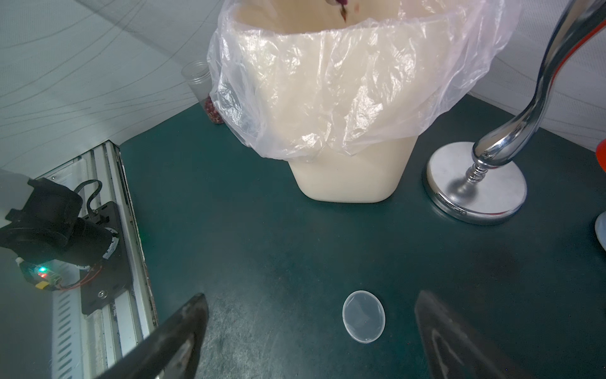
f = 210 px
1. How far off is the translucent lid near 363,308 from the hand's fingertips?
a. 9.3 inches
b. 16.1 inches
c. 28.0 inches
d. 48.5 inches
a.
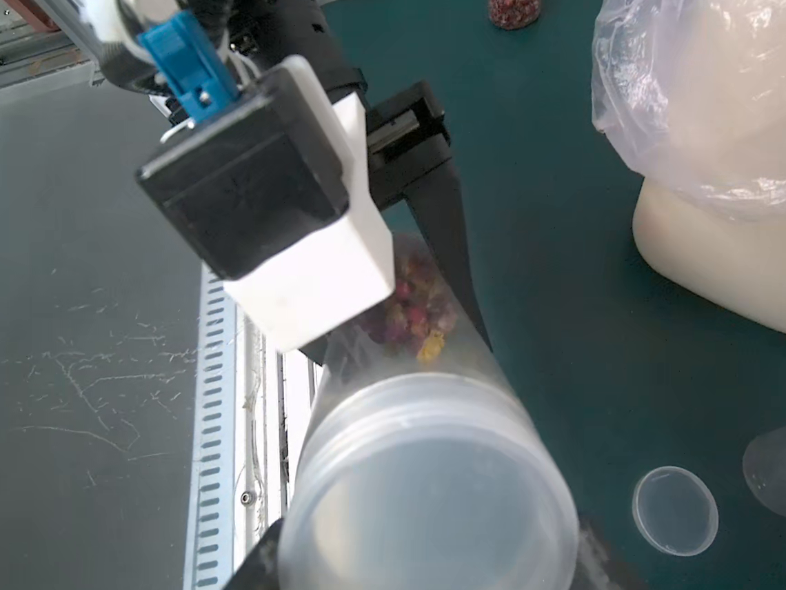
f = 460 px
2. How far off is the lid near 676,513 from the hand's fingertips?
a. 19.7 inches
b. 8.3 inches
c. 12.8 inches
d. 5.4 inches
c.
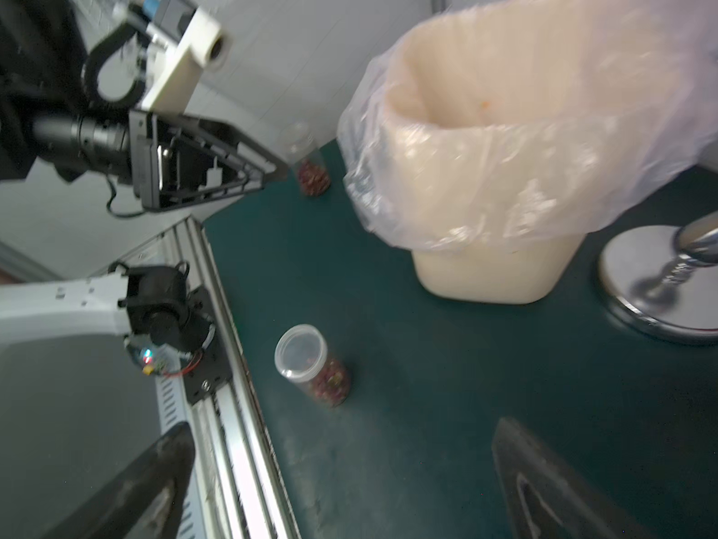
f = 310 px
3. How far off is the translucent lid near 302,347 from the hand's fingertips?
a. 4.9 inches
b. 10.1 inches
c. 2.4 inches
b.
